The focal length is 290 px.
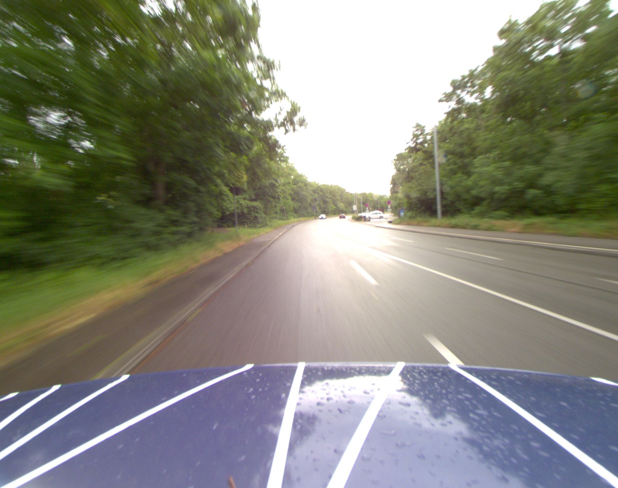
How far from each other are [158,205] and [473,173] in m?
24.3

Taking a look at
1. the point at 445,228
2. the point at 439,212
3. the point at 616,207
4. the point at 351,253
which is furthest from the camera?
the point at 439,212

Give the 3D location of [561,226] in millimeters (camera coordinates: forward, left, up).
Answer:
(13945, -11785, 877)

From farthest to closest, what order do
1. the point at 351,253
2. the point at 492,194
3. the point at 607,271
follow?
the point at 492,194, the point at 351,253, the point at 607,271

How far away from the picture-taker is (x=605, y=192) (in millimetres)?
13497

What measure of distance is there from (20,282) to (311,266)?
268 inches

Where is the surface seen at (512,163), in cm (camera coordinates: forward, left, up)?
(2228, -1552, 620)

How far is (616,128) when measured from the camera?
15641 millimetres

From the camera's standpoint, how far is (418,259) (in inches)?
397

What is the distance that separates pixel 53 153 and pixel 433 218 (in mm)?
28126

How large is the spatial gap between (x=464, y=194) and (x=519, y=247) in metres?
11.7

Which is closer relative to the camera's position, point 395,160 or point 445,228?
point 445,228

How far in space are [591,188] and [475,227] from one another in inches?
253

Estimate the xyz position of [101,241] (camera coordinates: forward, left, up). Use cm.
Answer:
(787, 565, 7)

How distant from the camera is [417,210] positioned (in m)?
33.8

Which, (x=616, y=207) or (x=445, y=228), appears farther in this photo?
(x=445, y=228)

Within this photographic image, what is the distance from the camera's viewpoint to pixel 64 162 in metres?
5.33

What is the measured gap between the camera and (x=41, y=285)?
5442mm

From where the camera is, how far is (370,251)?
12.5 m

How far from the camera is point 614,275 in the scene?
7.25 meters

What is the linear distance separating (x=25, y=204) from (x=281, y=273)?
24.2 feet

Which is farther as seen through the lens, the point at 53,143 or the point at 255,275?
the point at 255,275

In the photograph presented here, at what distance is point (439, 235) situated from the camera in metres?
18.9
